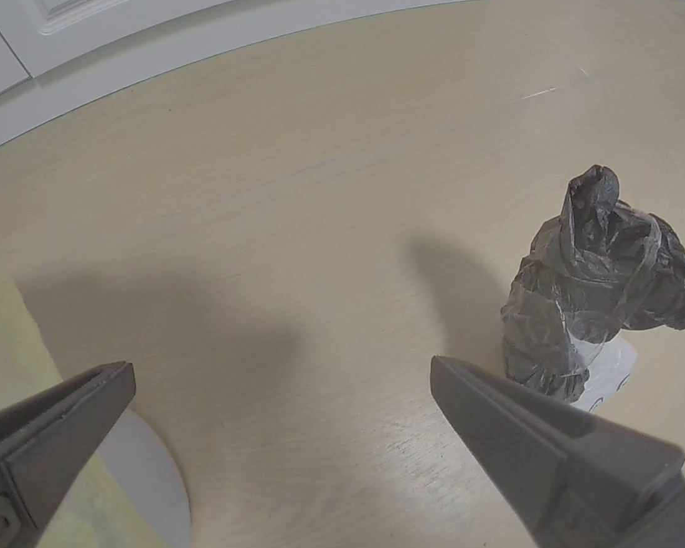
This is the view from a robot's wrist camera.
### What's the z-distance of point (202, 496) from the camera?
22 cm

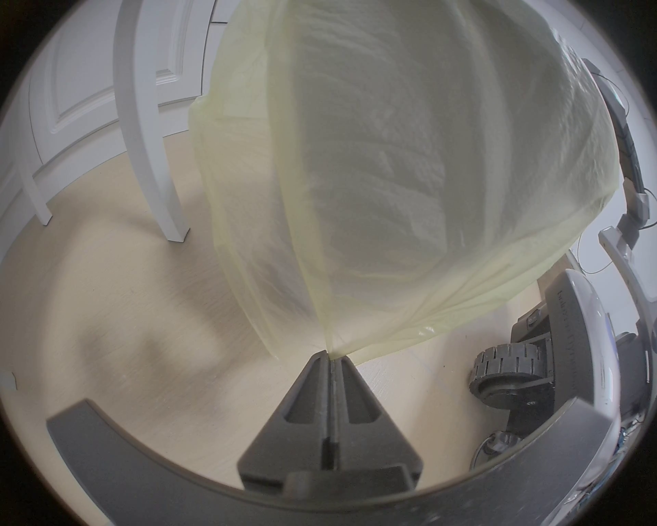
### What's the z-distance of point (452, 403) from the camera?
20 cm

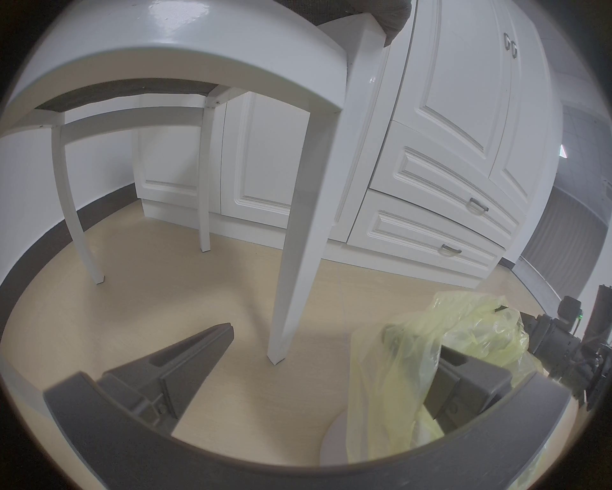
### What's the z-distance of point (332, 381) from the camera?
25 cm

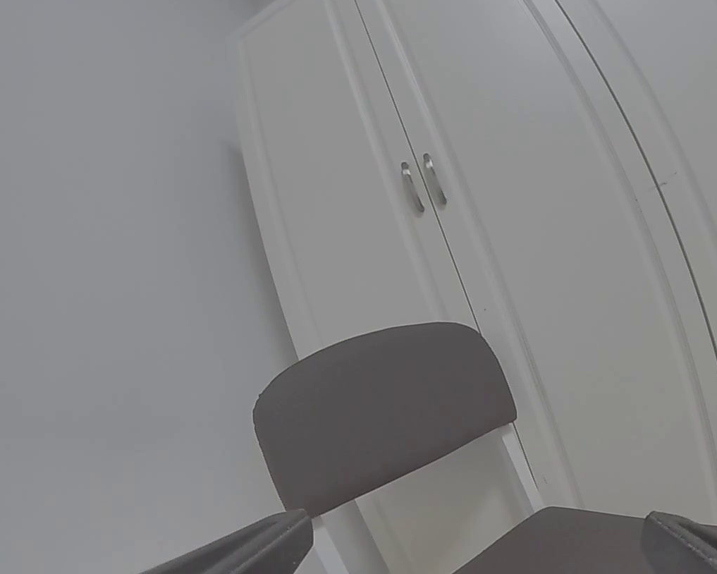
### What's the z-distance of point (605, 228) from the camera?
53 cm

